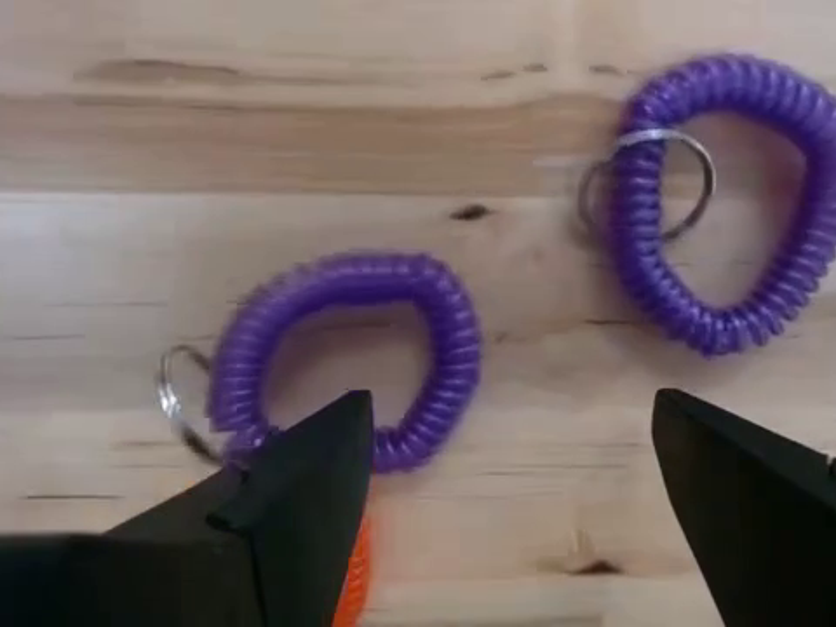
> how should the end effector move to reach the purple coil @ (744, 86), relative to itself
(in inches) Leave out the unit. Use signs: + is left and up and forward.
[-1.5, +2.3, +0.5]
